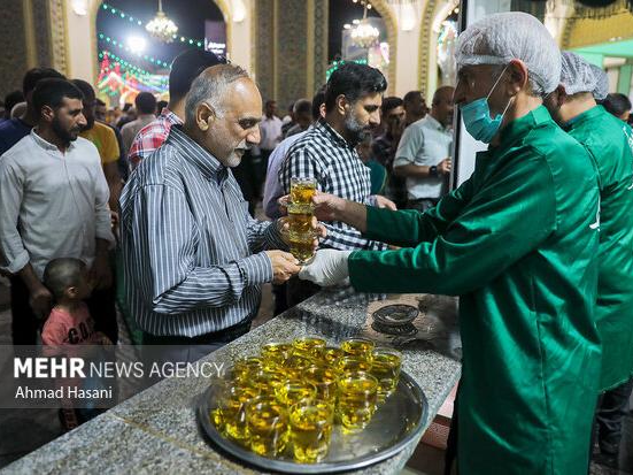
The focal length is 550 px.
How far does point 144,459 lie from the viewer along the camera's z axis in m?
1.16

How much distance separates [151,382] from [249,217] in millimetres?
789

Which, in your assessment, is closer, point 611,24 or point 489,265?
point 489,265

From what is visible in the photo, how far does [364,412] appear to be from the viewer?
128cm

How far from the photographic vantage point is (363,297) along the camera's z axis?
7.25 feet

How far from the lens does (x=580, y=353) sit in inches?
57.2

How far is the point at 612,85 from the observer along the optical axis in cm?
1694

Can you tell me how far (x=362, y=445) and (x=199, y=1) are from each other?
2227cm

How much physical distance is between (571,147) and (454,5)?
1439cm

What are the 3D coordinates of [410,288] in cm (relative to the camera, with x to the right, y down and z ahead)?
(26, 14, 149)

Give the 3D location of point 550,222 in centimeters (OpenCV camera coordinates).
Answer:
(58, -4, 134)

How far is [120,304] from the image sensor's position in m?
3.46

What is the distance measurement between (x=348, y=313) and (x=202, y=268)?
0.56 m

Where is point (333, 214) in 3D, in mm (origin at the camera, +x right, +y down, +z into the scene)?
(65, -86, 2056)

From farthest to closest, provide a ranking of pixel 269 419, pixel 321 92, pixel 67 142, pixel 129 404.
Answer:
pixel 321 92 > pixel 67 142 > pixel 129 404 > pixel 269 419

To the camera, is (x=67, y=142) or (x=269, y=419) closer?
(x=269, y=419)

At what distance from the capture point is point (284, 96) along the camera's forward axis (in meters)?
13.8

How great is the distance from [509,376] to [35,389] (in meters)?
3.30

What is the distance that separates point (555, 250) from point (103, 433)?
3.86 feet

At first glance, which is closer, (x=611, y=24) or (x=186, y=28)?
(x=611, y=24)

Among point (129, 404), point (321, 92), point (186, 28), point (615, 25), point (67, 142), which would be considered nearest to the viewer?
point (129, 404)

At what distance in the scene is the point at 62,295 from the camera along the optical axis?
9.37ft

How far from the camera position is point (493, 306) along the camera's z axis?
1421 millimetres
